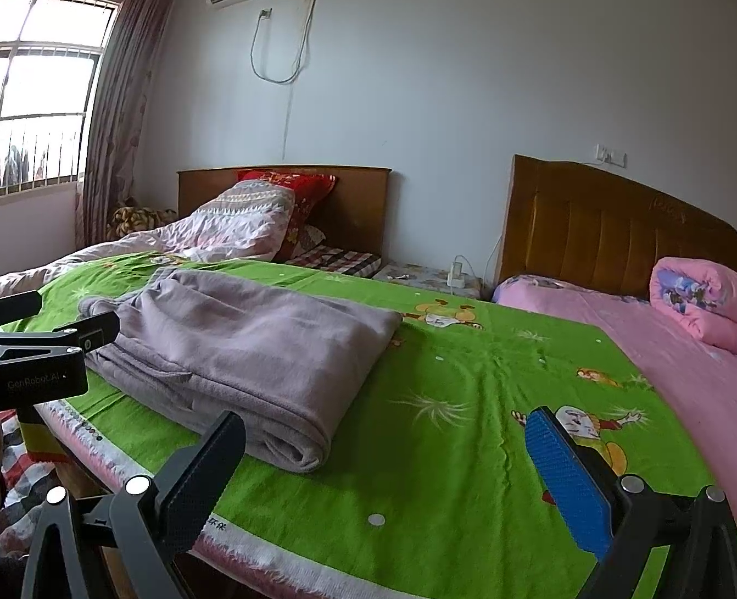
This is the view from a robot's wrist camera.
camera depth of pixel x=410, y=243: 5.9 feet.
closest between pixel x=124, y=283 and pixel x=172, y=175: Pixel x=124, y=283.
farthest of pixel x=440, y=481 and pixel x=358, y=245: Pixel x=358, y=245.
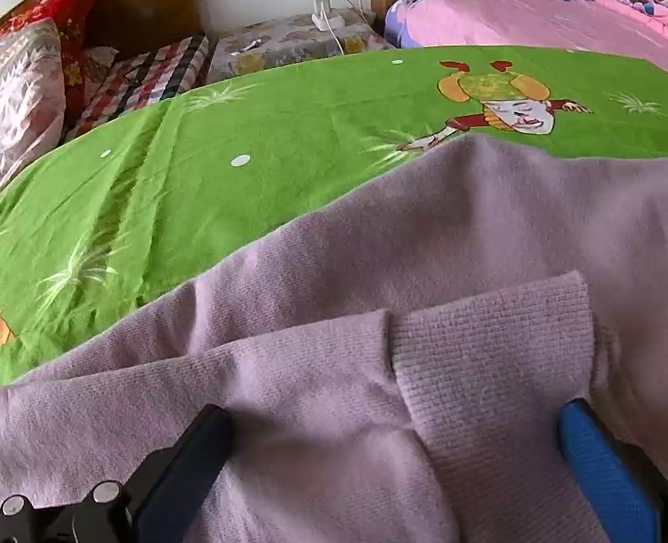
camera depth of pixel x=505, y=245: 0.5 feet.
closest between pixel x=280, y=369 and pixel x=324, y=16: Pixel x=280, y=369.
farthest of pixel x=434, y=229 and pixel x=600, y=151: Pixel x=600, y=151.
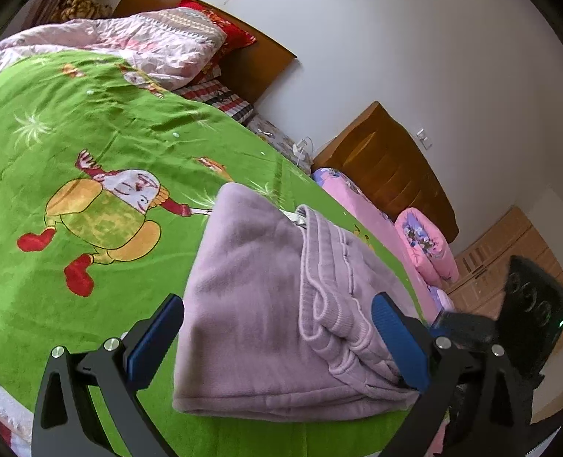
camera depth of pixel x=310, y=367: 0.5 feet.
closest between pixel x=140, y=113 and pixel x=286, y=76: Pixel x=140, y=113.
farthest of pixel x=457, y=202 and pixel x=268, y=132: Pixel x=457, y=202.
